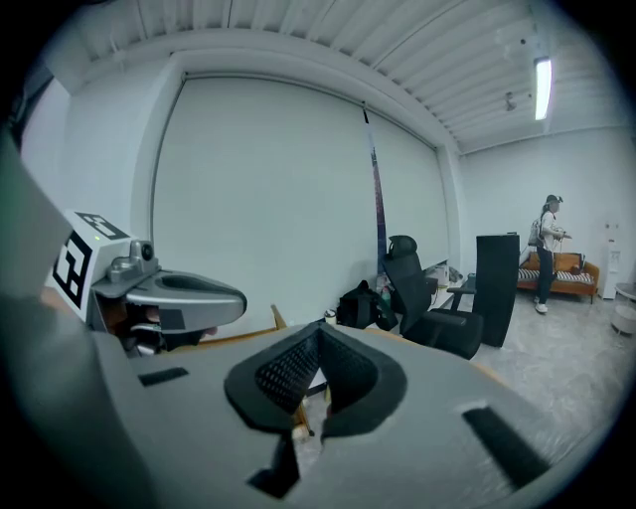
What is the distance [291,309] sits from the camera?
3.314ft

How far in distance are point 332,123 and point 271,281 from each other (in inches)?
56.30

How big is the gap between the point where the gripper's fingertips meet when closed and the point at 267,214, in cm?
92.1

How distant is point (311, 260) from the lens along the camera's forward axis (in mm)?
1077

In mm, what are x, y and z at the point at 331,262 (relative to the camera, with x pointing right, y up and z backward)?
(94, -102, -1158)

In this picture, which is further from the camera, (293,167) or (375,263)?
(375,263)

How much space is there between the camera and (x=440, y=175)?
2.060 metres

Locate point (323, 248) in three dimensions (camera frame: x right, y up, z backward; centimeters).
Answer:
(3.1, 1.4, -112.2)

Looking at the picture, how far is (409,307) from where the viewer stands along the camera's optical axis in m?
0.920

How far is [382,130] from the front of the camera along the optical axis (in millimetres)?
1398

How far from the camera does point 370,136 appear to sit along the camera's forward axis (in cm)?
131.6

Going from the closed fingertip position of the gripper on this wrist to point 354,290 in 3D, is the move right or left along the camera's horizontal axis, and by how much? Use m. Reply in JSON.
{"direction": "right", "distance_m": 0.276}

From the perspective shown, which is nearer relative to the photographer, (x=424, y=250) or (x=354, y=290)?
(x=354, y=290)

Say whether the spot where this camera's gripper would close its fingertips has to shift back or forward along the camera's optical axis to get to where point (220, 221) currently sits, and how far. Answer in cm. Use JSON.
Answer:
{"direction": "forward", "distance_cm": 68.0}

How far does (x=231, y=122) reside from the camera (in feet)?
2.498

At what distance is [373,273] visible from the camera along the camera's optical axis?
1.389 metres

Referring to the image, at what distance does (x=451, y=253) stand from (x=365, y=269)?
1.956 metres

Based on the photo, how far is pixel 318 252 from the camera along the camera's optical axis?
1102 millimetres

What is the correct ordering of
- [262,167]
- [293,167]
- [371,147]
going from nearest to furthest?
[262,167] < [293,167] < [371,147]

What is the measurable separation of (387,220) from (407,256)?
1.406 feet

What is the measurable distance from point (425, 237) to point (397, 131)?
145.1 centimetres

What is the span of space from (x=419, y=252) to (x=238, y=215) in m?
1.940

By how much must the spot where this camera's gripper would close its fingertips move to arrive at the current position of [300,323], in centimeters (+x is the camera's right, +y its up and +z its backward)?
(-13.3, -49.5, -93.7)

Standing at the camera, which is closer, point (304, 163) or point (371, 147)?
point (304, 163)

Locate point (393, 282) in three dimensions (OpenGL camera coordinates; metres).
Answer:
(0.508, -0.228, -0.962)

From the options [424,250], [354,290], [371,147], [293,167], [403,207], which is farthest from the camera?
[424,250]

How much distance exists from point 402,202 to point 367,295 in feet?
3.780
